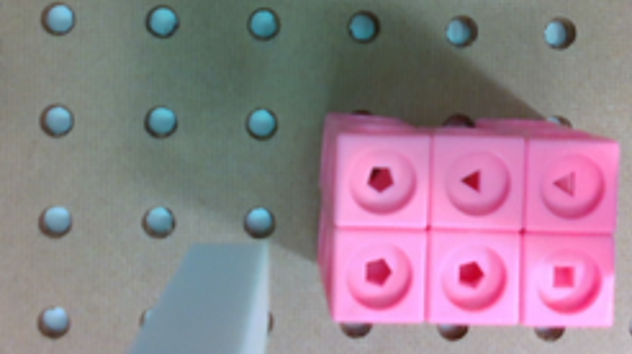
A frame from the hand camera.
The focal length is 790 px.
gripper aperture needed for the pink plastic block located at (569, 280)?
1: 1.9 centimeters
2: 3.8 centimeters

1

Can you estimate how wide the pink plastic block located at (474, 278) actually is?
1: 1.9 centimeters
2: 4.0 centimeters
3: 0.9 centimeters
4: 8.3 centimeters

1

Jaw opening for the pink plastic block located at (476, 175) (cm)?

1.9 centimeters

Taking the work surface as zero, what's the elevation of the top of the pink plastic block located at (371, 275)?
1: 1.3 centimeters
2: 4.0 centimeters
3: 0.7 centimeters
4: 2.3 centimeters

2

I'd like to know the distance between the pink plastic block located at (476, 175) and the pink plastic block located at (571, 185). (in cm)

2.1 centimeters

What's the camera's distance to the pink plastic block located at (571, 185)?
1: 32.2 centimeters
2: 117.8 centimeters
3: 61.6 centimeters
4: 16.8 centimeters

4

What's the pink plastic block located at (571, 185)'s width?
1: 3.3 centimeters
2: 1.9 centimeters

2

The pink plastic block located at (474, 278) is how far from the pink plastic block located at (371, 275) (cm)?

2.2 centimeters

